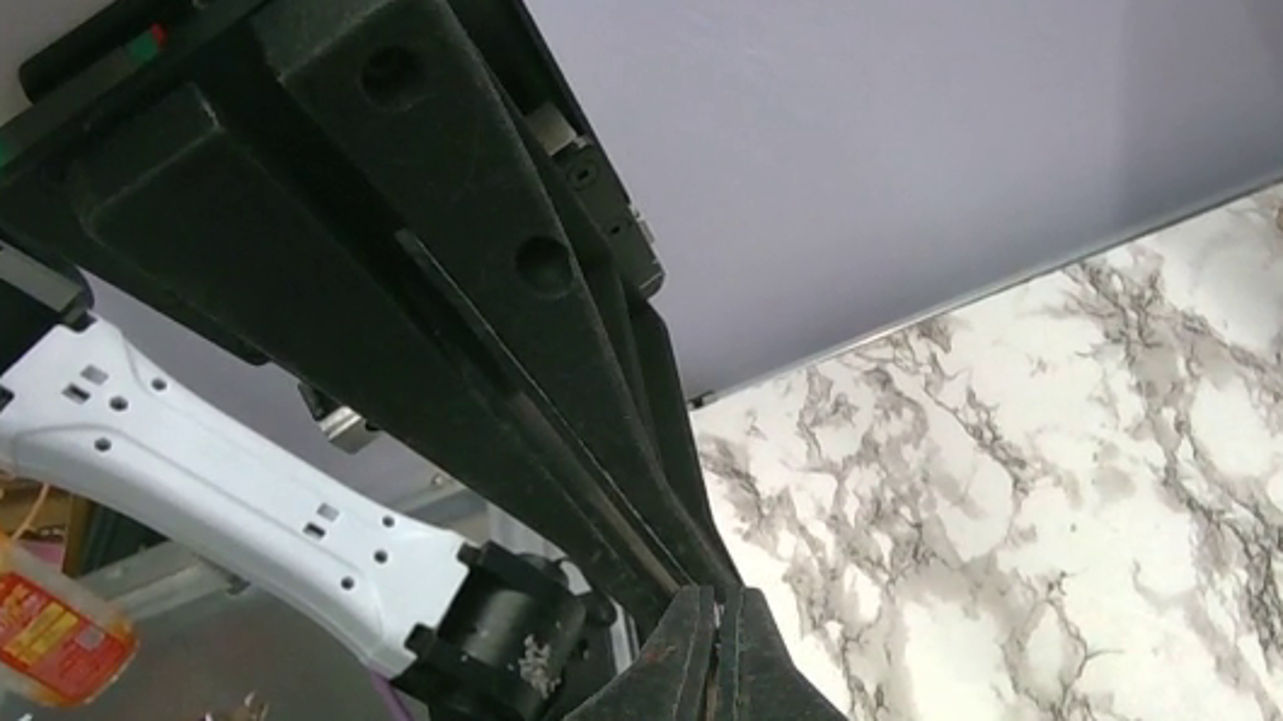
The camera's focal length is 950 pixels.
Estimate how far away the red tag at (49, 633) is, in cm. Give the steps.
True size: about 5.4 cm
Edges: (27, 675), (65, 605)
Apparent size = sqrt((65 - 27)^2 + (675 - 605)^2) = 80 px
Distance = focal length * true size / apparent size = 950 * 5.4 / 80 = 64.1 cm
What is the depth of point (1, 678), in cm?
65.5
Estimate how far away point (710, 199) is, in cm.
65.5
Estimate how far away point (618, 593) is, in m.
0.162
